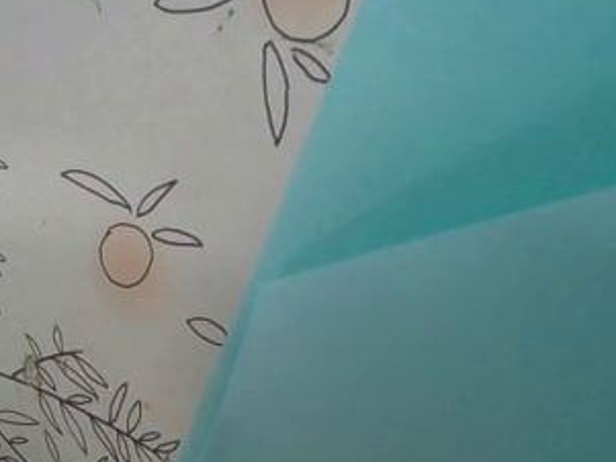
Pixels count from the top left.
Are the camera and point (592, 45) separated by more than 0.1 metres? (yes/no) no
